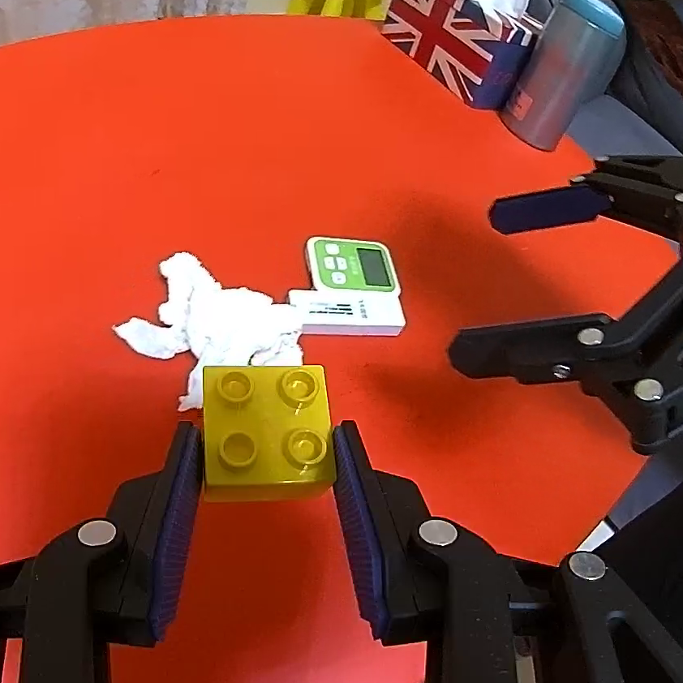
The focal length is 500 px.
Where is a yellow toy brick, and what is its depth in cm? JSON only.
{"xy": [267, 433], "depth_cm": 11.7}
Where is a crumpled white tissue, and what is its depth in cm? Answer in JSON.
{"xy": [210, 320], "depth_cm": 20.7}
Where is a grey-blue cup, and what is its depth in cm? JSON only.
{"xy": [571, 68], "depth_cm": 34.1}
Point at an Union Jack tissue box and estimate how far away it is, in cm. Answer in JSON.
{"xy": [457, 36], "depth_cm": 40.2}
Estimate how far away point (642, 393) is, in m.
0.095
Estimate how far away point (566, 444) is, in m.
0.223
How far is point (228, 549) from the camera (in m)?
0.171
